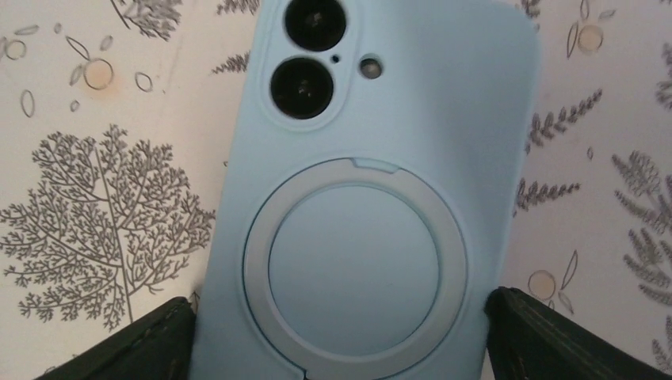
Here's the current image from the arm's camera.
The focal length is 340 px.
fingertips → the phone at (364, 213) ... 3.1 cm
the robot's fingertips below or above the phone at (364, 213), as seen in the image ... below
